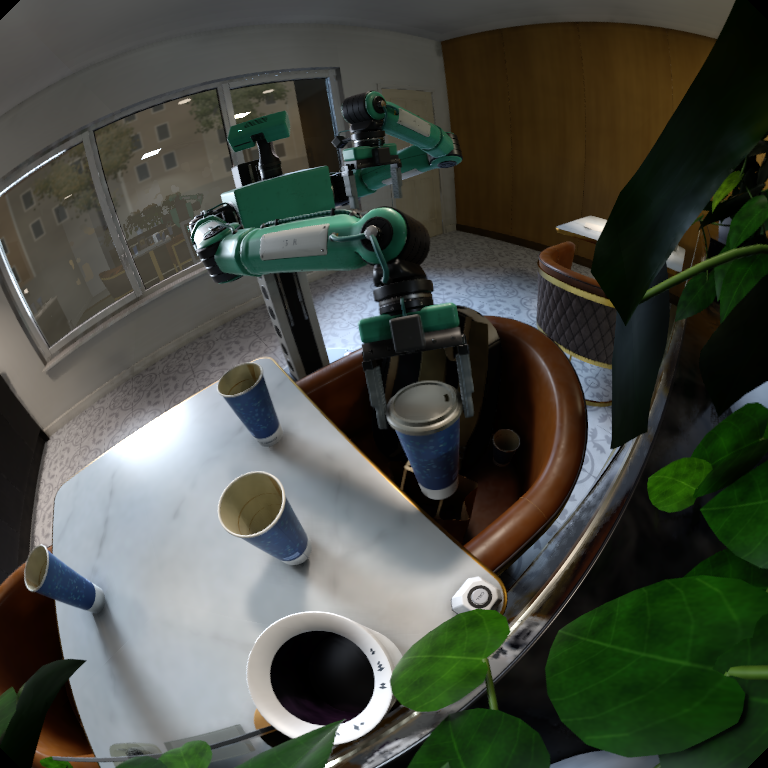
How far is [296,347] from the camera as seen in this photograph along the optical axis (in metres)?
1.366

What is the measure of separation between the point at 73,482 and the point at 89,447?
1.843 m

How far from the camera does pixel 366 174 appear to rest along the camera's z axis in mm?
881

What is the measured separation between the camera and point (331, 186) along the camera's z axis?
0.892 meters

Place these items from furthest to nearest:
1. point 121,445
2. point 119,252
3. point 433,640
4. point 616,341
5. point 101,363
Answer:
point 101,363 → point 119,252 → point 121,445 → point 433,640 → point 616,341

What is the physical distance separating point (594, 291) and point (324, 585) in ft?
4.213

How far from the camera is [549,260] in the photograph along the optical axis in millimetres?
1212

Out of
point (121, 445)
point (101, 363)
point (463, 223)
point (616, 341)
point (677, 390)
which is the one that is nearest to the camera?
point (616, 341)

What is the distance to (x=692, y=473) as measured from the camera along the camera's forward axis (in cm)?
10.8

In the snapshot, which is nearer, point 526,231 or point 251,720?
point 251,720

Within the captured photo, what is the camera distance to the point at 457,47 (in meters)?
2.209

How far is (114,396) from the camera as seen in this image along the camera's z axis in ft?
7.007

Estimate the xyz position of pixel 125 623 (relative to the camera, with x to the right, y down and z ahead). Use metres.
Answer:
(-0.450, 0.417, 0.308)

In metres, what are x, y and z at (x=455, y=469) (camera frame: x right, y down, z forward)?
(0.096, 0.115, 0.412)

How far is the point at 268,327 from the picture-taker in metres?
2.539

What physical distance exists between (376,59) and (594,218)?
276.9 cm

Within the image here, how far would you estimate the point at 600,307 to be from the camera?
1059 millimetres

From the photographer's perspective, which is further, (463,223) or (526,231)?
(463,223)

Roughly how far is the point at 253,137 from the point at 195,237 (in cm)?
35.1

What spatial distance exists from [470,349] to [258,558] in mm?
632

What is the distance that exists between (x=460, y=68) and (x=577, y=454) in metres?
4.404

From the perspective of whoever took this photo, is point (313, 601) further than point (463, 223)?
No

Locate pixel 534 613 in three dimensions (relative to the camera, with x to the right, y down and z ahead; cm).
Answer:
(12.0, 18.3, 18.8)
